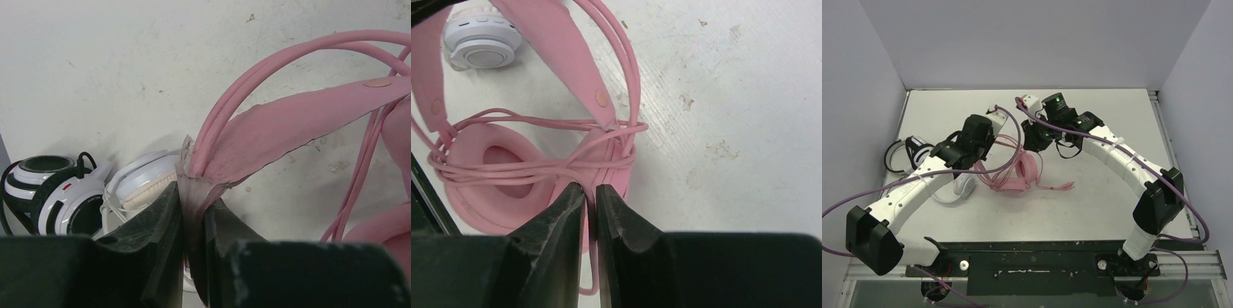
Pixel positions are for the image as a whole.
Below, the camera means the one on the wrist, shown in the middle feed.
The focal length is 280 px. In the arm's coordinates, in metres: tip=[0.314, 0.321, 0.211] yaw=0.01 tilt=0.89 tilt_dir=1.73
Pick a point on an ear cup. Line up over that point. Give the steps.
Ear cup: pixel (468, 204)
Spot straight below the gripper: (622, 168)
Error right in the image: about -0.107 m
Error up in the image: about -0.021 m
Image right, in the arm's axes = (cos(yaw), sin(yaw)) = (cos(0.01), sin(0.01)) = (1.000, 0.010)
Image up, in the arm's axes = (-sin(yaw), cos(yaw)) = (-0.010, 1.000)
Move = error right * image right + error up * image up = -0.107 * (1.000, 0.010) + (-0.021) * (-0.010, 1.000) = (-0.107, -0.022) m
Target = tip + move = (0.314, 0.321) + (-0.107, -0.022) = (0.207, 0.299) m
Distance to move = sqrt((-0.107)^2 + (-0.022)^2) = 0.109 m
Lined up before the move (within 0.02 m)? 0.109 >= 0.02, so no
